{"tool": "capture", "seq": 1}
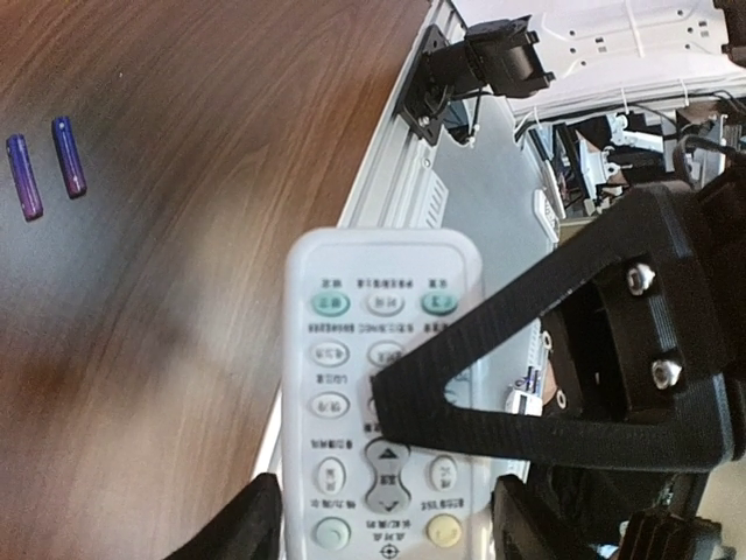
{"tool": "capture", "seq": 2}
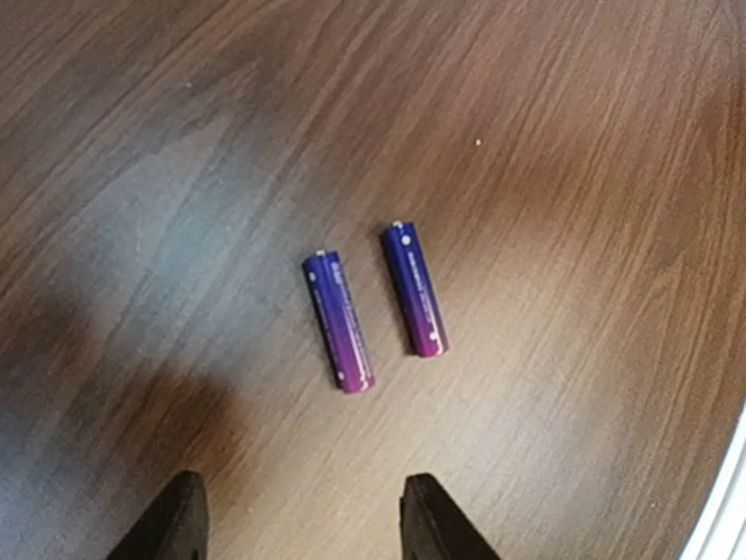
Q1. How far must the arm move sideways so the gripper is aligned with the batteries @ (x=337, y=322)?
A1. Estimate: 10 mm to the right.

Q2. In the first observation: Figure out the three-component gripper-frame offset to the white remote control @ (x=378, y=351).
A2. Go 2 mm to the left, 35 mm up and 16 mm forward.

